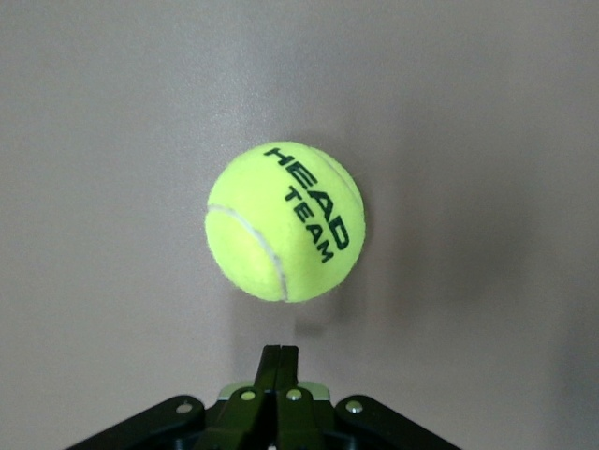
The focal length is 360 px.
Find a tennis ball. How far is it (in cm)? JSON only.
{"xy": [285, 227], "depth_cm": 11.1}
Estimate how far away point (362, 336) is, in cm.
18.4
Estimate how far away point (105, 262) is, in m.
0.184
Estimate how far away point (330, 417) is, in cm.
11.2
